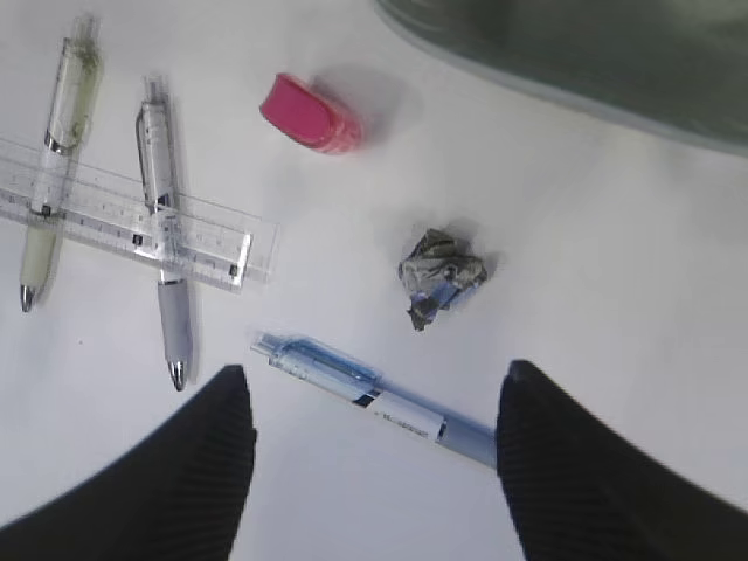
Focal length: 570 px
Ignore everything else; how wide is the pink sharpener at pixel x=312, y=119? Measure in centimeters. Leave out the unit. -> 2
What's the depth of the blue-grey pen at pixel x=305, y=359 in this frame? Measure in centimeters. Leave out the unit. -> 26
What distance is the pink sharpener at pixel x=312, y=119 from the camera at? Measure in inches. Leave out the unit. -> 8
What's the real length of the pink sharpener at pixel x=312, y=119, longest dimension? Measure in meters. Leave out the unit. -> 0.04
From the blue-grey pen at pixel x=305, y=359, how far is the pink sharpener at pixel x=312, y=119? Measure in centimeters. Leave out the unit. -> 11
